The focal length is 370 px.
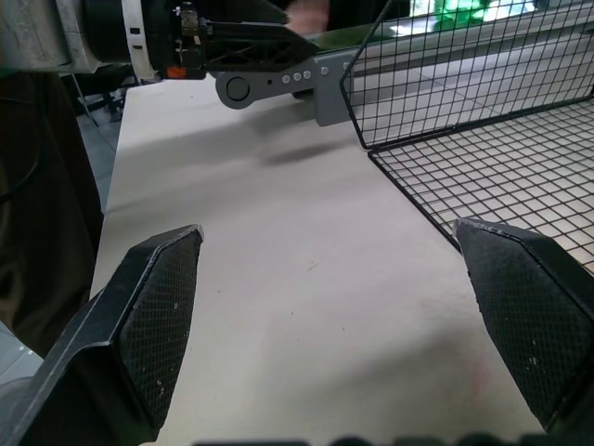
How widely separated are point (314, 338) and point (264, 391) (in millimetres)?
35

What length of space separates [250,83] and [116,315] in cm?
30.0

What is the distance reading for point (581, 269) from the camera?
66mm

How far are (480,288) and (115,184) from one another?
343 millimetres

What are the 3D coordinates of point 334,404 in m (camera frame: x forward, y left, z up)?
(0.155, -0.018, -0.078)

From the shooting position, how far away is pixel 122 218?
0.980 feet

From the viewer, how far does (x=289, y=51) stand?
25.5 cm

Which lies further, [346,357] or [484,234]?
[346,357]

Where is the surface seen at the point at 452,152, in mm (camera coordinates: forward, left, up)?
(307, -135, 59)

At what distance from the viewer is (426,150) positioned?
0.318 metres

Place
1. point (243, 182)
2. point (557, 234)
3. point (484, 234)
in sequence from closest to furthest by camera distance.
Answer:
point (484, 234) → point (557, 234) → point (243, 182)

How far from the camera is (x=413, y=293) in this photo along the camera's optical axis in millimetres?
199

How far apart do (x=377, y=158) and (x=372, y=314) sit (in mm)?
168

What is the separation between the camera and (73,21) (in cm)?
21.5

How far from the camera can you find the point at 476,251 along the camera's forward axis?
93mm

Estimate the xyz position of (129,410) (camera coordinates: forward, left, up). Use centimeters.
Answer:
(6.3, 2.8, -3.3)

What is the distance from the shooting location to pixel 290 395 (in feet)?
0.526

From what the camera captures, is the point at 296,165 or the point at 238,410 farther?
the point at 296,165

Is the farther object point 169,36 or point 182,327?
point 169,36

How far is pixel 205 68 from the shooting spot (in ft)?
0.813

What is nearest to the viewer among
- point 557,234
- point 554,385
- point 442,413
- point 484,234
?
point 554,385

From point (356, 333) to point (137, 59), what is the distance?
213 mm

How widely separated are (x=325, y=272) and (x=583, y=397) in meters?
0.161
